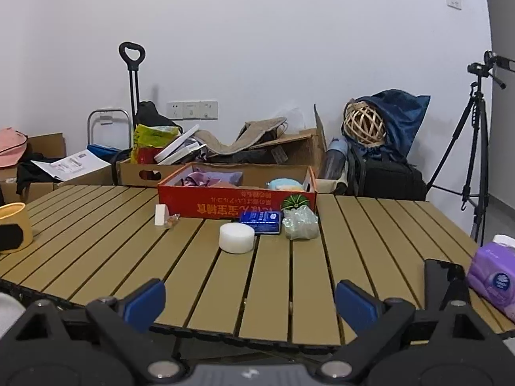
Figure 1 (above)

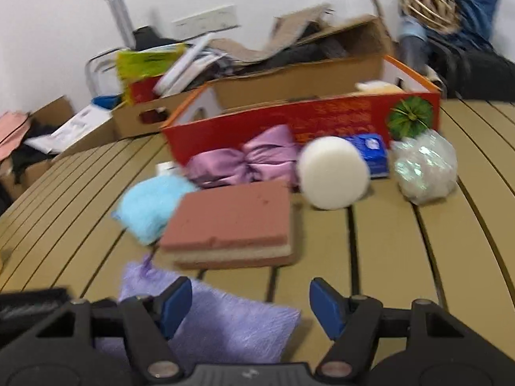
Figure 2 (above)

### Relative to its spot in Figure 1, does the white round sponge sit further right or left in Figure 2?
right

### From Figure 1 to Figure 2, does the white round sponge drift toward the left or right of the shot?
right

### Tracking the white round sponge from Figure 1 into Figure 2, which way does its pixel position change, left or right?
right

